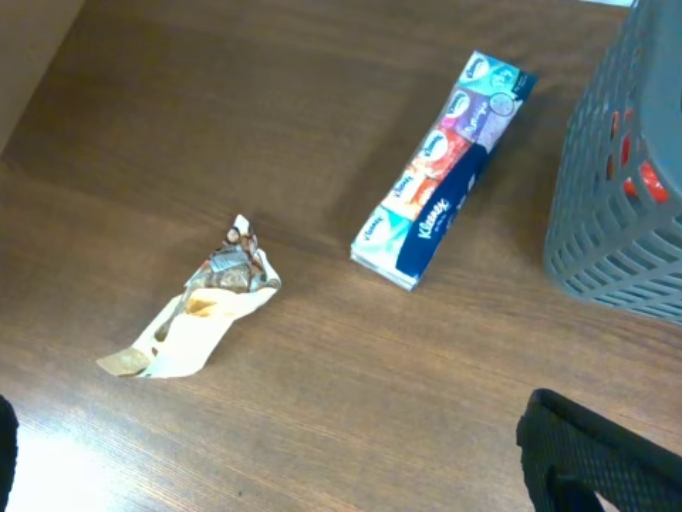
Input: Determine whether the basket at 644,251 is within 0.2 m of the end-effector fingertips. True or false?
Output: False
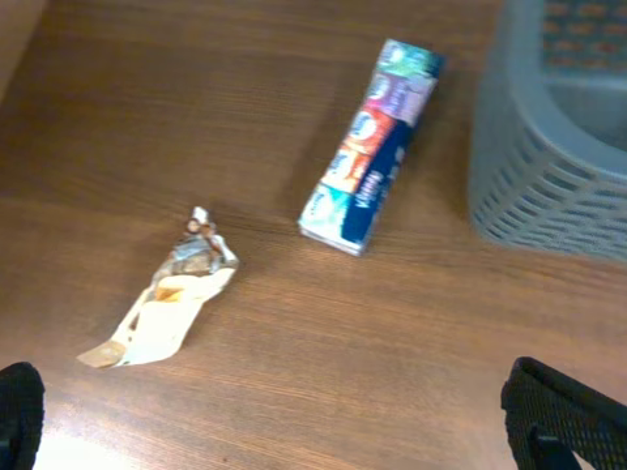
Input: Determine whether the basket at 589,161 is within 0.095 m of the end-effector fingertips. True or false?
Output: False
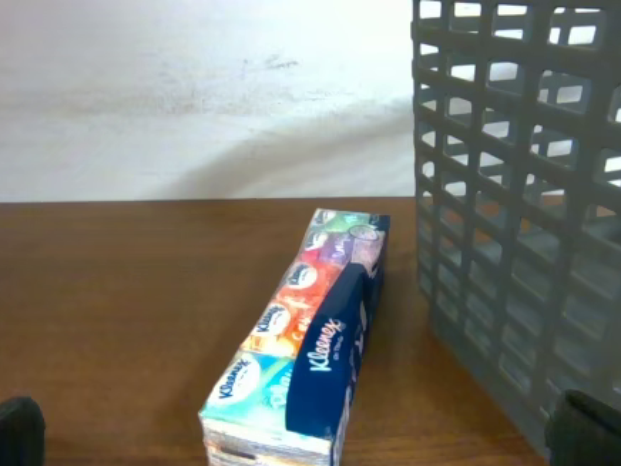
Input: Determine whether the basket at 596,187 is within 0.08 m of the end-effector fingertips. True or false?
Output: False
